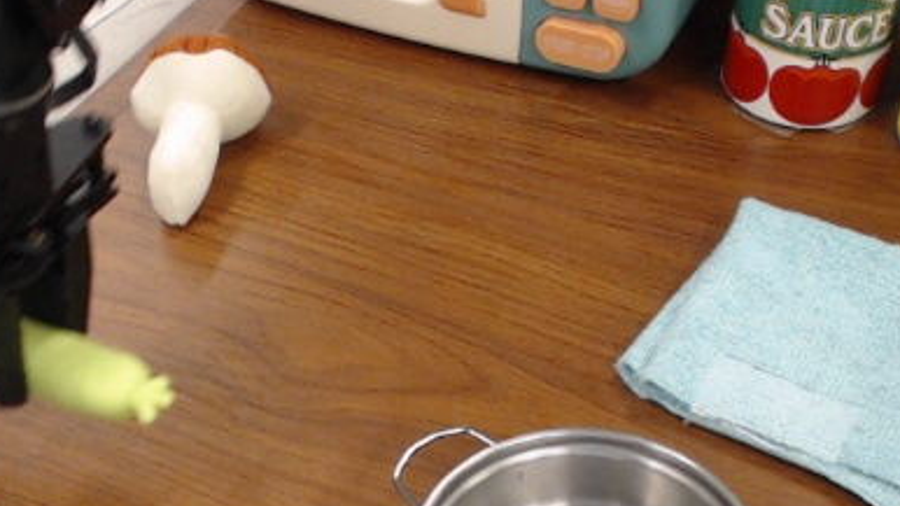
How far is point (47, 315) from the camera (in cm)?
44.8
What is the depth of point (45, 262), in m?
0.432
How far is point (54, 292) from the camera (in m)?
0.439
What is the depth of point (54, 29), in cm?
36.1
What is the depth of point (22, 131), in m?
0.383
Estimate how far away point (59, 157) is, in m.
0.422
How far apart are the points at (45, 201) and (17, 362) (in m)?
0.051
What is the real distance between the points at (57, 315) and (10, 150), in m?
0.077
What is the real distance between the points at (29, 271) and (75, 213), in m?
0.029
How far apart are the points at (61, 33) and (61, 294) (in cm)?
9.9
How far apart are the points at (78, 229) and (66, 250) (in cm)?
0.7
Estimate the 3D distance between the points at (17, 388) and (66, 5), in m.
0.124
